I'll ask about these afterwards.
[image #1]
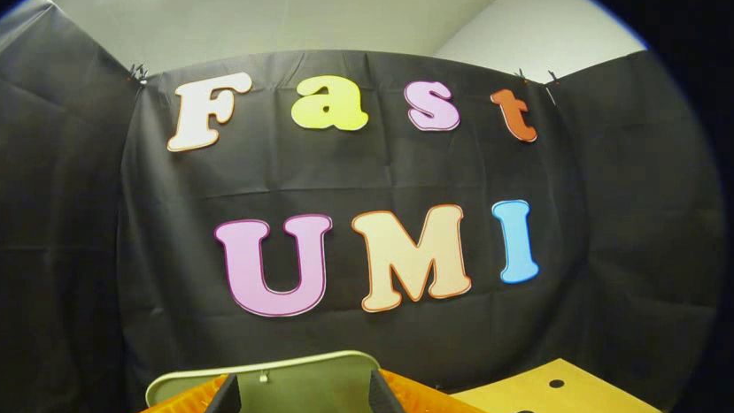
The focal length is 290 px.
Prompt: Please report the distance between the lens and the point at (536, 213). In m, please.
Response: 0.817

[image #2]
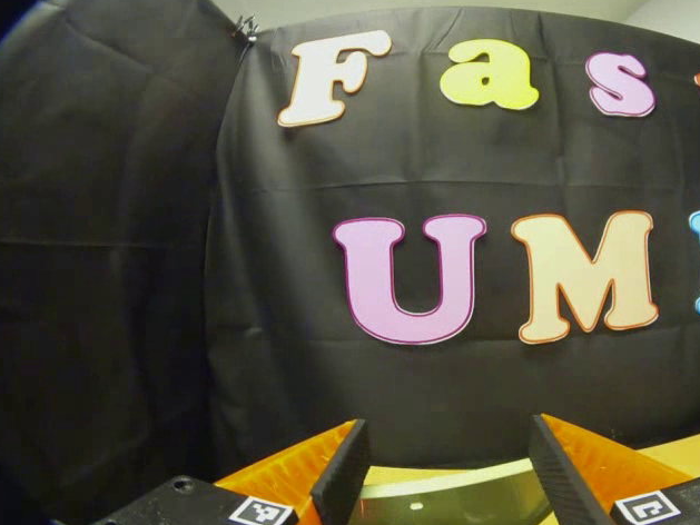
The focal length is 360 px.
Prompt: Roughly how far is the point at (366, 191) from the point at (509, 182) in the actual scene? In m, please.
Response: 0.273

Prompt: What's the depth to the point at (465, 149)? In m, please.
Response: 0.613

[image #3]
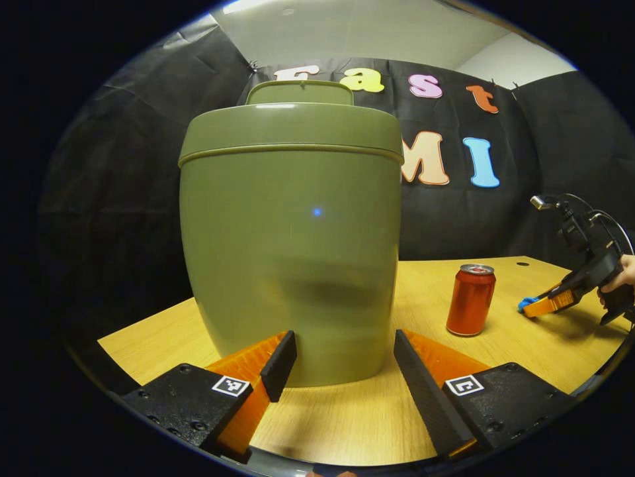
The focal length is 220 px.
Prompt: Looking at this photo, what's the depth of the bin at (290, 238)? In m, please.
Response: 0.141

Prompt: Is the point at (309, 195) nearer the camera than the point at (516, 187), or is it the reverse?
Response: point at (309, 195)

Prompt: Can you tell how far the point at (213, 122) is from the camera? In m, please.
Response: 0.126

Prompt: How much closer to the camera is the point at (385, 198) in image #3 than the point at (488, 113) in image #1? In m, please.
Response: 0.717

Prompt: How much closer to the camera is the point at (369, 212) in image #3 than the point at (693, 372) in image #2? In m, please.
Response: 0.324

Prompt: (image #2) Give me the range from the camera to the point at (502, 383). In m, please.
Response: 0.608

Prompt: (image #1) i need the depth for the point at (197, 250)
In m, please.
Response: 0.577

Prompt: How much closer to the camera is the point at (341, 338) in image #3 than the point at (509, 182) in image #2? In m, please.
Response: 0.440

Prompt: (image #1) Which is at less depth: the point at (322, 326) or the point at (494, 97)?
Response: point at (322, 326)

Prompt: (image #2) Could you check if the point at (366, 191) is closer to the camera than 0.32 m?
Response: no

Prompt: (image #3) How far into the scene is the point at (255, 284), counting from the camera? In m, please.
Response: 0.146

